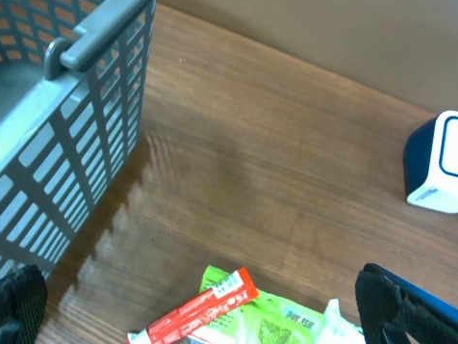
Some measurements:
Does the end effector have to travel left to line up with the red-white packet?
Answer:
Nope.
Give me the depth of the red-white packet.
Answer:
13.3 inches.
Measure how far the red-white packet sits above or below the gripper's centerline in the wrist view.
Answer:
Down: 7.6 inches.
